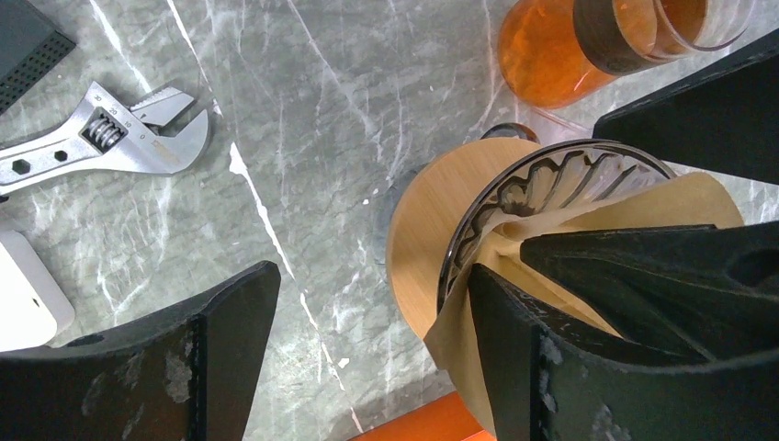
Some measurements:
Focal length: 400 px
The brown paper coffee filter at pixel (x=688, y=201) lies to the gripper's right.
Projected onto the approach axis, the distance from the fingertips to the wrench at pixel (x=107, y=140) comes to one hundred two millimetres.
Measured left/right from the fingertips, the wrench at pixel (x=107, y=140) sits one hundred sixty-two millimetres to the left.
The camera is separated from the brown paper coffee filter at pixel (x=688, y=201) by one hundred twenty-four millimetres.
